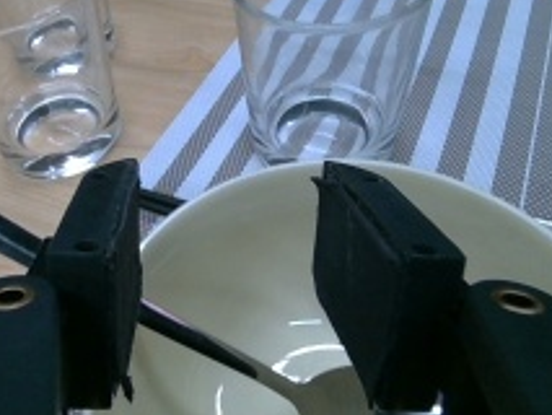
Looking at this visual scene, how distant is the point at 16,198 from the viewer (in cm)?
25.4

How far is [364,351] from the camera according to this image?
86 mm

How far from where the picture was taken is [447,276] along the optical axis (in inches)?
2.96

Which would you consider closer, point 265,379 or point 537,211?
point 265,379

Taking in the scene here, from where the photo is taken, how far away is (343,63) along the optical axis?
198 mm

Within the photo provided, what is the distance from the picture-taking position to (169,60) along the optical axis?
0.323 metres

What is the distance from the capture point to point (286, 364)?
0.189m

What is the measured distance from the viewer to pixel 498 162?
0.263 m

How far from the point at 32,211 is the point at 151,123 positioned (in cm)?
7.7

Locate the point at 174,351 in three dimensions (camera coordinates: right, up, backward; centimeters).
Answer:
(-2.9, -4.1, -15.8)

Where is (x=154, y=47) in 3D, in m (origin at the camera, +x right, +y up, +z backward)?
(-0.074, 0.097, -0.334)

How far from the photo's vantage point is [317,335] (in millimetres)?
194

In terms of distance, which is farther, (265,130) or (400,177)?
(265,130)

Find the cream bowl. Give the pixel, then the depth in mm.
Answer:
[257, 268], 175 mm

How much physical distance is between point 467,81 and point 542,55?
4.5cm

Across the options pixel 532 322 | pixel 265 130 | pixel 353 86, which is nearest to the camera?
pixel 532 322

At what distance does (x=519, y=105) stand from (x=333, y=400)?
0.626ft

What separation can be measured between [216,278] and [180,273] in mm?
15

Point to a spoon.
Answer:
(22, 237)
